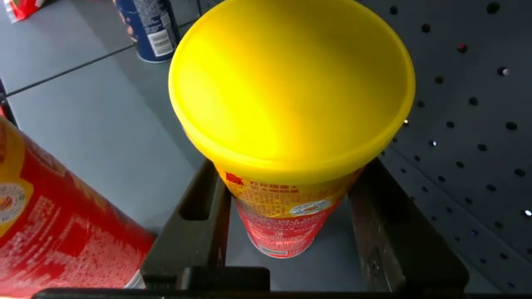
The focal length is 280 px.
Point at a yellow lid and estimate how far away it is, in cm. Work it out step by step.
Pixel: (293, 81)
Opposite edges: (169, 92), (414, 92)
Size in the image = 414 - 169 = 245 px
True size ≈ 6.4 cm
Depth = focal length * true size / size in the image = 280 * 6.4 / 245 = 7.3 cm
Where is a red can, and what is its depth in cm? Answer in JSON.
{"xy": [75, 244], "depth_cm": 14.0}
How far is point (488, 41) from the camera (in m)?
0.18
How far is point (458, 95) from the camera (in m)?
0.21
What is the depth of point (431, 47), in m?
0.21
